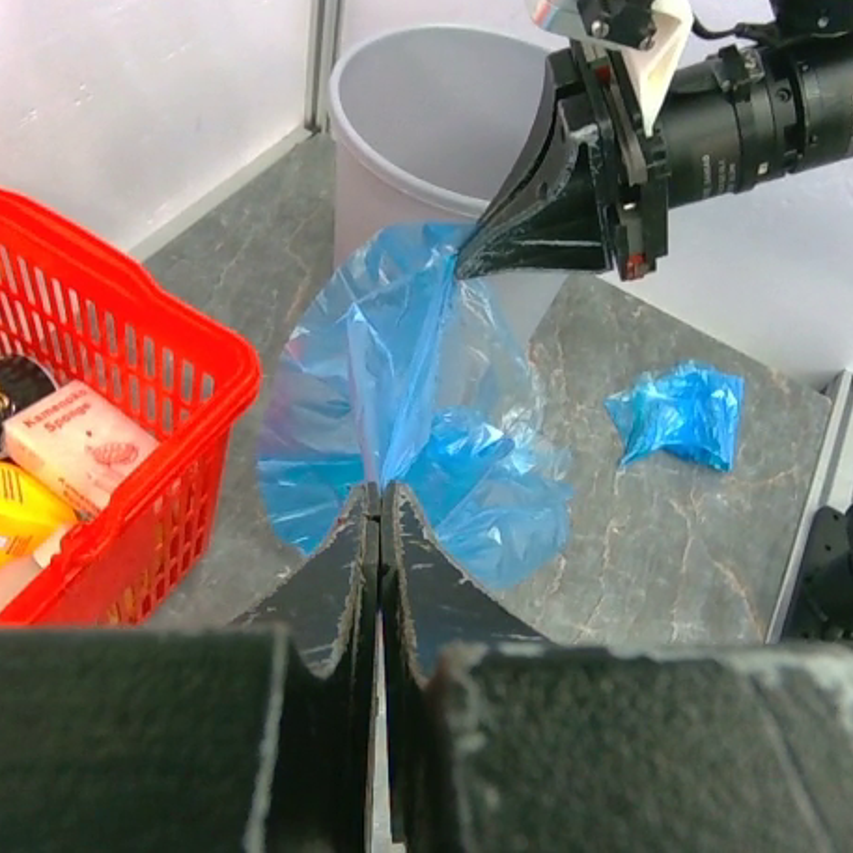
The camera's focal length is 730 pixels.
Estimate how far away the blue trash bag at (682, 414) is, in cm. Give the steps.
Real size ≈ 13.2 cm
Endpoints: (608, 411), (739, 418)
Size in the image = √((739 - 608)² + (418 - 411)²) = 131 px
Depth = focal length × real size / size in the image = 730 × 13.2 / 131 = 73.6 cm
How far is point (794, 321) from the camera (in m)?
0.827
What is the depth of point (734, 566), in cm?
66.7
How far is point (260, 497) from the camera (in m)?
0.637
